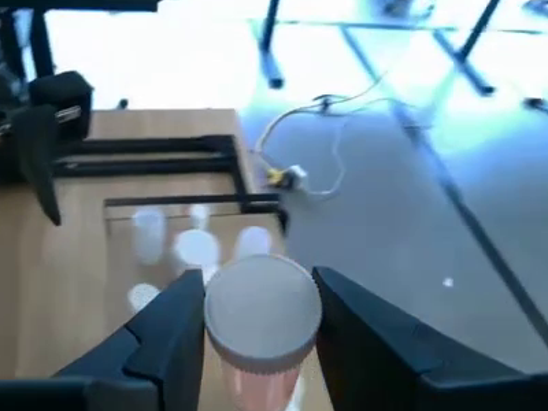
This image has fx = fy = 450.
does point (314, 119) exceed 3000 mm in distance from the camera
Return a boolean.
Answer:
False
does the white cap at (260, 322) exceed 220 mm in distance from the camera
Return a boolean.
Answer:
False
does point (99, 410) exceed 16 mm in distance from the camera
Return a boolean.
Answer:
True
